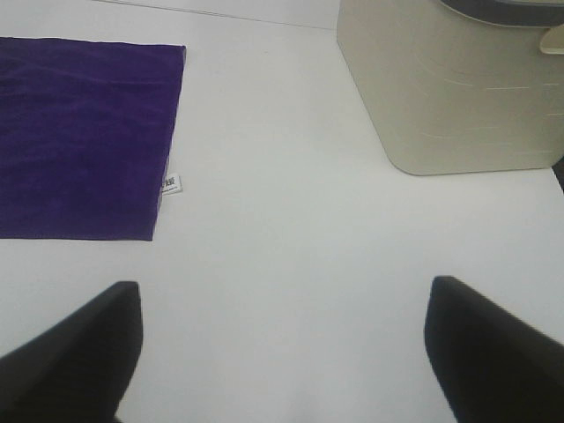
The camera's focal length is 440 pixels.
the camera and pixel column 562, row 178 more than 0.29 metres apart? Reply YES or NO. YES
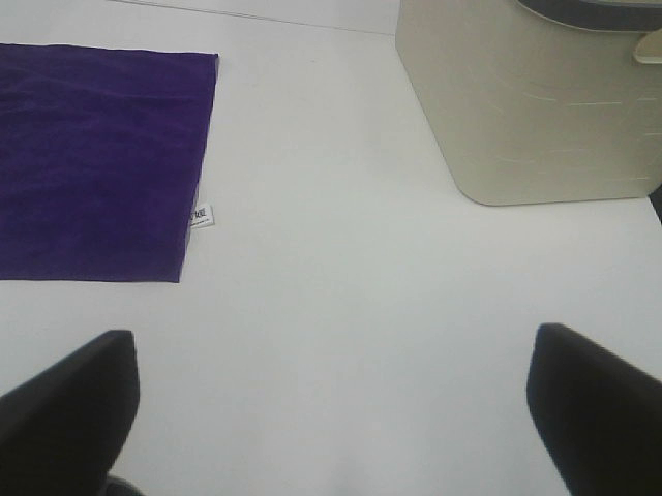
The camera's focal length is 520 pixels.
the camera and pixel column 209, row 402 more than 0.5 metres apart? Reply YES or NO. NO
